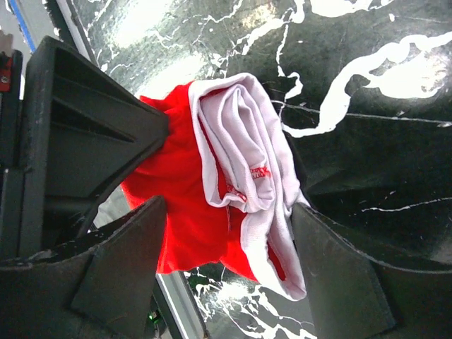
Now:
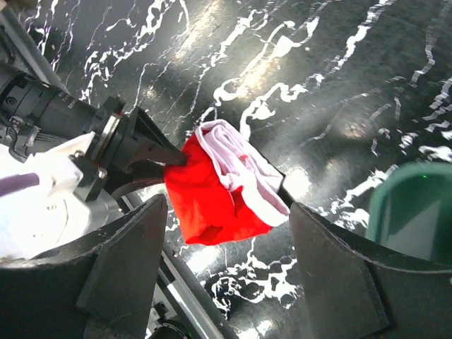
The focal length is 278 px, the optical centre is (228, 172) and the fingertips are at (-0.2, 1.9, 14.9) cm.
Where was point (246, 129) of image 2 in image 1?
[338, 103]
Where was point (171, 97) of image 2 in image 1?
out of view
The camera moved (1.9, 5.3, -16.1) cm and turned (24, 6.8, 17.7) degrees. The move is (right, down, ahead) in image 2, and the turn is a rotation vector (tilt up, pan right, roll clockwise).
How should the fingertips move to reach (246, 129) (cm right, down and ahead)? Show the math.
In image 1: (338, 103)
Lens distortion: small
Corrected for the turn = (338, 103) rotated by (-24, -6.8, -17.7) degrees = (292, 197)
Parallax in y = 197 - 129 = 68 px
Pixels from centre = 197 - 172 = 25 px
Depth = (focal length · move down - pixels from centre · move ahead) / parallax = (278 · 5.3 - 25 · (-16.1)) / 68 = (1473.4 - (-402.5)) / 68 = 1875.9 / 68 = 27.6 cm
Right of the camera = (x - centre x) · depth / focal length = (246 - 228) · 27.6 / 278 = 1.8 cm
Down from the camera = (y - centre y) · depth / focal length = (129 - 172) · 27.6 / 278 = -4.3 cm
From the fingertips = (right, down, depth) - fingertips = (1.8, -4.3, 27.6) - (-0.2, 1.9, 14.9) = (2.0, -6.2, 12.7) cm
Would the fingertips close on that exact spot? no
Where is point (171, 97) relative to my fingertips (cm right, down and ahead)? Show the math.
In image 1: out of view, so can't triangulate
Depth ≈ 32.1 cm
Right of the camera = (x - centre x) · depth / focal length = (171 - 228) · 32.1 / 278 = -6.6 cm
Down from the camera = (y - centre y) · depth / focal length = (97 - 172) · 32.1 / 278 = -8.7 cm
From the fingertips = (right, down, depth) - fingertips = (-6.6, -8.7, 32.1) - (-0.2, 1.9, 14.9) = (-6.4, -10.6, 17.2) cm
Would the fingertips close on that exact spot? no
